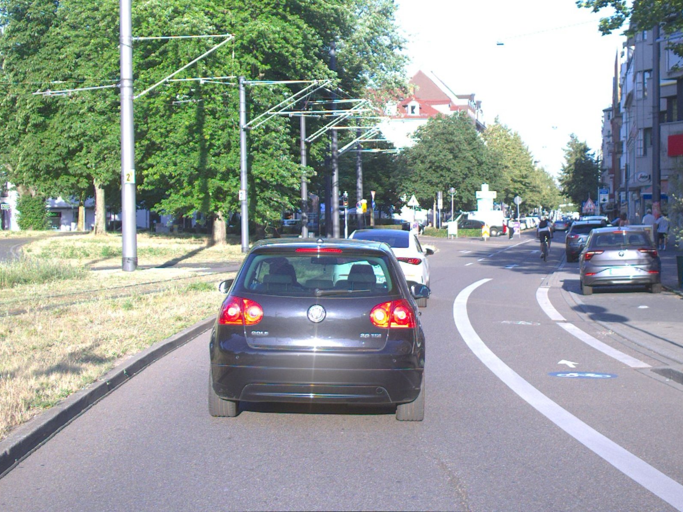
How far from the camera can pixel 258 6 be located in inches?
2427

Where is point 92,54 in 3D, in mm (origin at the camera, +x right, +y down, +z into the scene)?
(-12112, -9729, 71026)

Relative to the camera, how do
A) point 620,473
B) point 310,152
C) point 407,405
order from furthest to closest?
point 310,152, point 407,405, point 620,473

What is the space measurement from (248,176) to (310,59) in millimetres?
5732

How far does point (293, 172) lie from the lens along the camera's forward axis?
6076 cm

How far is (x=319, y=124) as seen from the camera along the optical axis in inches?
2847

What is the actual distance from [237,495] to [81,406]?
362cm

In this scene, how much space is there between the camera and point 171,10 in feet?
192

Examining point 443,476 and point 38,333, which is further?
point 38,333

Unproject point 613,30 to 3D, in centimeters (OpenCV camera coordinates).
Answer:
(491, -404, 2640)

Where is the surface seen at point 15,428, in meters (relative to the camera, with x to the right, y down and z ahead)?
(-2.31, 1.21, 10.38)

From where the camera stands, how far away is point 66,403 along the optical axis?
1208cm

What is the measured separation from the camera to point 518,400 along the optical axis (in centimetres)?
1377

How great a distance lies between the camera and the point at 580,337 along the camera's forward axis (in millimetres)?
21709

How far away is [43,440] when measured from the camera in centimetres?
996

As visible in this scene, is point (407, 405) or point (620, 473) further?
point (407, 405)

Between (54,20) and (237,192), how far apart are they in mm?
14099

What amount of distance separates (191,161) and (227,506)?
5401cm

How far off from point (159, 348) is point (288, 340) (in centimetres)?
688

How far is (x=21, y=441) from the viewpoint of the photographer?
991 cm

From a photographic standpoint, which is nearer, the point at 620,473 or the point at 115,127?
the point at 620,473

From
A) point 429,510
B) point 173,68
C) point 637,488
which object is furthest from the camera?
point 173,68

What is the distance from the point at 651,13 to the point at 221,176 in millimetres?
43366
